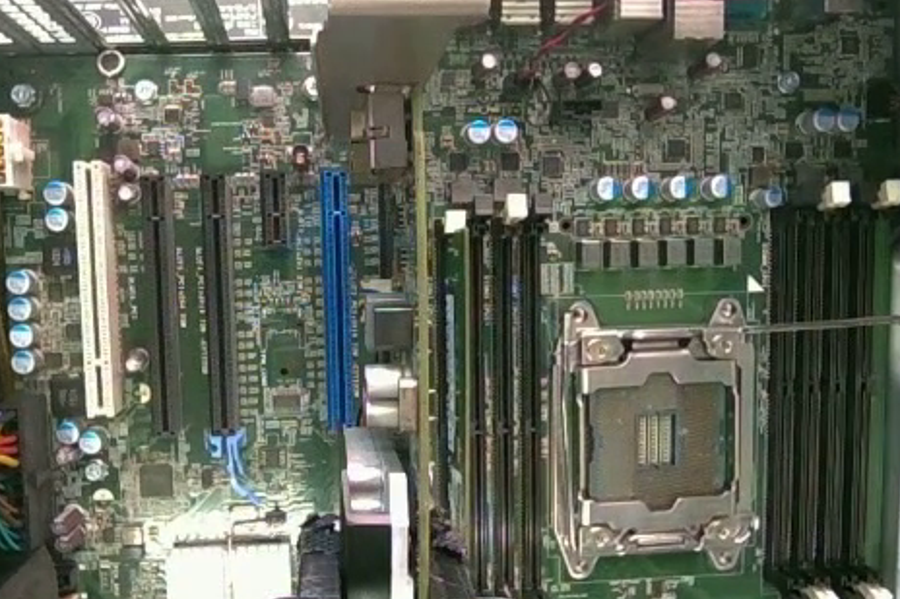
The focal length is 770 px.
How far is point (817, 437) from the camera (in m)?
0.283
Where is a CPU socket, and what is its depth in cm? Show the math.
Pixel: (656, 402)
Opposite edges: (654, 328), (654, 551)
Apparent span = 551 − 328 = 223 px
Real span ≈ 8.3 cm
Depth = focal length × real span ÷ apparent span = 770 × 8.3 ÷ 223 = 28.7 cm
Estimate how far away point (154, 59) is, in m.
0.262
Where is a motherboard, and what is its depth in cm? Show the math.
Pixel: (656, 444)
Opposite edges: (51, 406), (885, 347)
Apparent span = √((885 − 51)² + (406 − 347)²) = 836 px
Real span ≈ 30.6 cm
Depth = focal length × real span ÷ apparent span = 770 × 30.6 ÷ 836 = 28.2 cm
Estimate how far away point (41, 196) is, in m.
0.262
